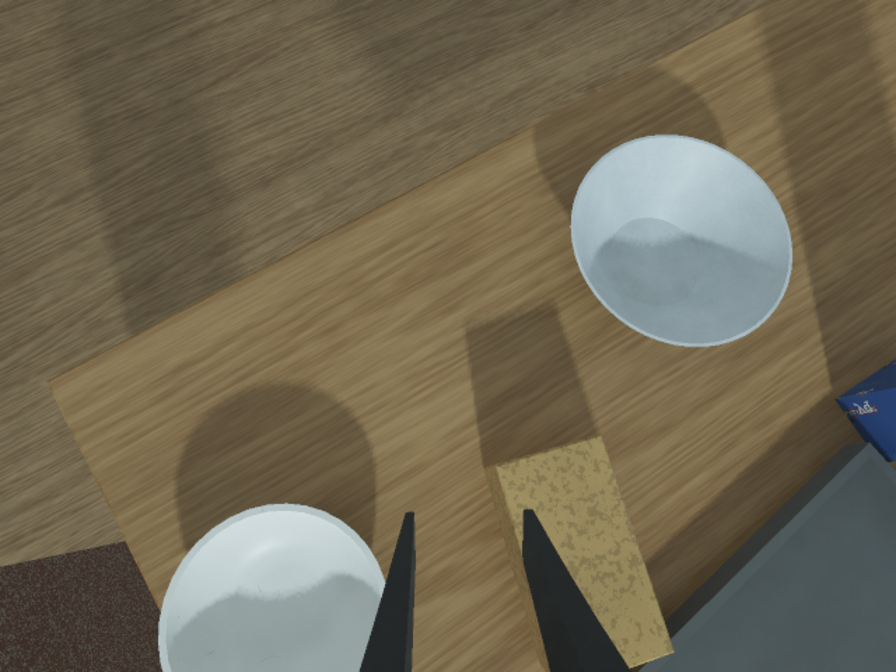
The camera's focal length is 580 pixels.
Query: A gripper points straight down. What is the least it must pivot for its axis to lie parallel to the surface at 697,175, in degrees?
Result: 40
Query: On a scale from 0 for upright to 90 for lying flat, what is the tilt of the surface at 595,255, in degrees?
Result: 41
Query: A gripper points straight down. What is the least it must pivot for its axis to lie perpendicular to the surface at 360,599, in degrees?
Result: 45
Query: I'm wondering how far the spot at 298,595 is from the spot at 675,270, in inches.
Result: 10.1
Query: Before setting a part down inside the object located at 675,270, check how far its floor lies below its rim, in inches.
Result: 1.4
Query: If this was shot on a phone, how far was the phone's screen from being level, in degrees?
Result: 15
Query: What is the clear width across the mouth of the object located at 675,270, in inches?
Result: 4.4
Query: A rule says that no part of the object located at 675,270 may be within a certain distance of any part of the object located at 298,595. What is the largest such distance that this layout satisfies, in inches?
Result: 6.1
